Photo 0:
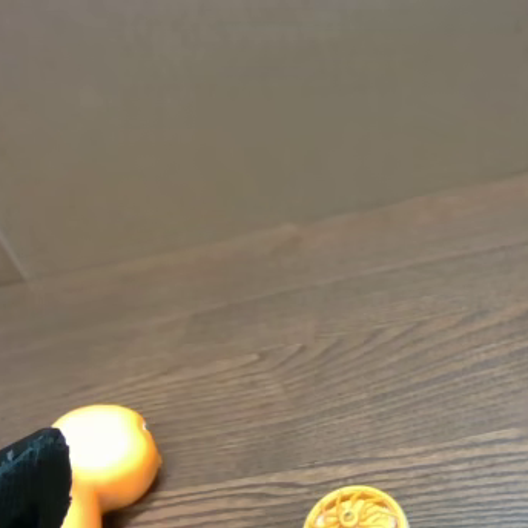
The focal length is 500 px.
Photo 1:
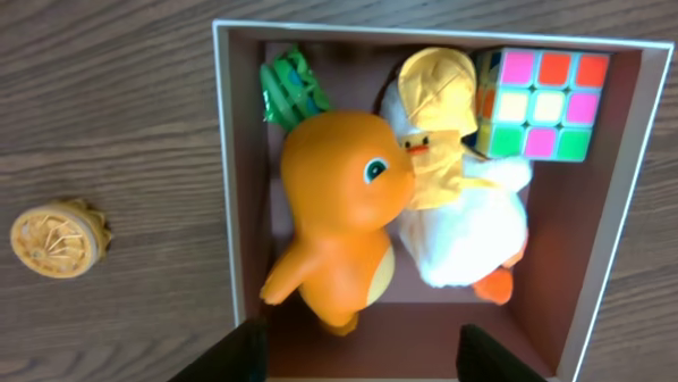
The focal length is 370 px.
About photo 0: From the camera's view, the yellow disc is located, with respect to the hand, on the right.
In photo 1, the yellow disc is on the left.
